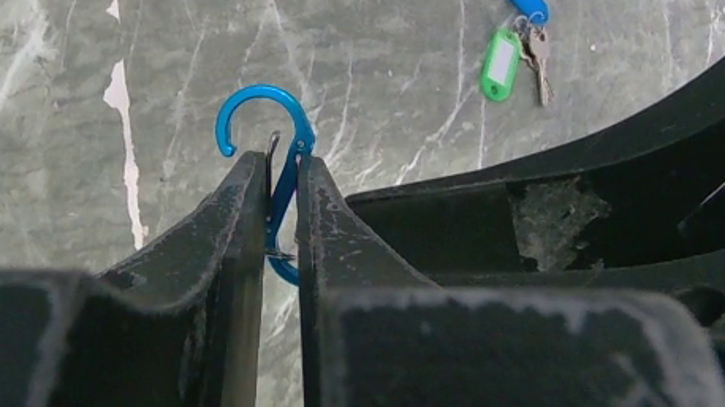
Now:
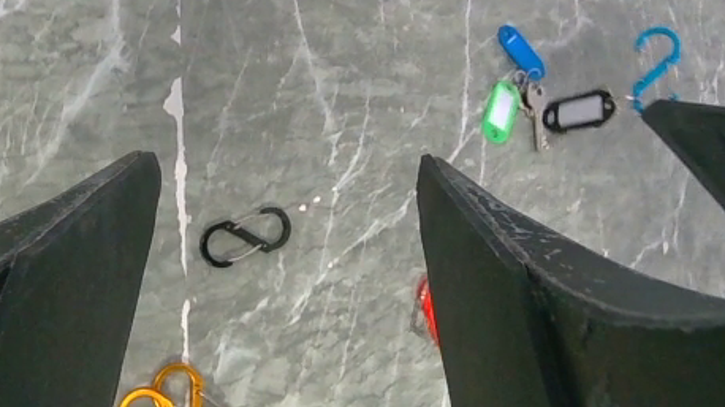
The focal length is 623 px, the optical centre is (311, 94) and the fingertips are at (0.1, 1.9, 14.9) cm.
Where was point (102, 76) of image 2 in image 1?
[22, 69]
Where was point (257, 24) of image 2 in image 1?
out of view
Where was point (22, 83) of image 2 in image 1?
out of view
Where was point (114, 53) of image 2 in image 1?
[36, 37]
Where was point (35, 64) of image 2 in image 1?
out of view
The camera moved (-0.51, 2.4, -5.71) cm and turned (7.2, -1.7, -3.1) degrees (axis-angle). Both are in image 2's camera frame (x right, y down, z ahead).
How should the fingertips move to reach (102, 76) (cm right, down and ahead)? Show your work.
Same point in image 1: (22, 69)
Lens distortion: small
Without the rotation = (22, 69) rotated by (-7.2, 1.7, 3.1) degrees = (43, 132)
Parallax in x = 43 - 102 = -59 px
Pixels from centre = 43 - 311 = -268 px
Depth = (focal length × move right - pixels from centre × move ahead) / parallax = (623 × (-0.51) - (-268) × (-5.71)) / (-59) = (-317.73 - 1530.28) / (-59) = -1848.01 / (-59) = 31.3 cm
Right of the camera = (x - centre x) × depth / focal length = (102 - 311) × 31.3 / 623 = -10.5 cm
Down from the camera = (y - centre y) × depth / focal length = (76 - 94) × 31.3 / 623 = -0.9 cm
Offset = (right, down, depth) - fingertips = (-10.5, -0.9, 31.3) - (0.1, 1.9, 14.9) = (-10.6, -2.8, 16.4) cm
Between the fingers? no
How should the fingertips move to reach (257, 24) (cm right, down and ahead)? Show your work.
Same point in image 1: out of view, so can't triangulate
Depth ≈ 36.2 cm
Right of the camera = (x - centre x) × depth / focal length = (257 - 311) × 36.2 / 623 = -3.1 cm
Down from the camera = (y - centre y) × depth / focal length = (24 - 94) × 36.2 / 623 = -4.1 cm
Offset = (right, down, depth) - fingertips = (-3.1, -4.1, 36.2) - (0.1, 1.9, 14.9) = (-3.2, -6.0, 21.3) cm
Between the fingers? no
